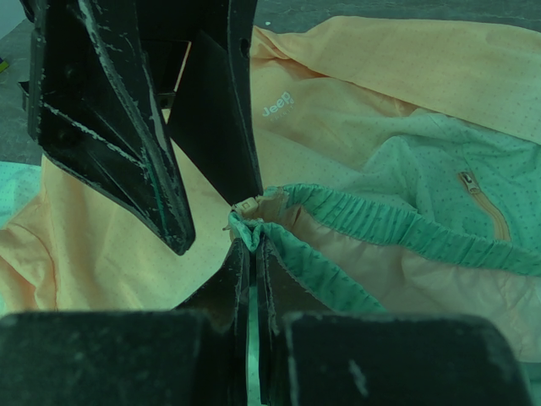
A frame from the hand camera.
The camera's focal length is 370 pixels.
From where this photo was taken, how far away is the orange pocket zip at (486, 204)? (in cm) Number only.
30.2
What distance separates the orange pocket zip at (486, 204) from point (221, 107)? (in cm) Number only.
24.1
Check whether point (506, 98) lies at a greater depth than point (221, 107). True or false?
True.
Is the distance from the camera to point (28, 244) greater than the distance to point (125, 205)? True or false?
True.
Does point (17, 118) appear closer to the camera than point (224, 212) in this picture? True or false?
False.
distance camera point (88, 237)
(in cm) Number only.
37.5
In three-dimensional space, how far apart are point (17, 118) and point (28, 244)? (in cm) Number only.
24.3
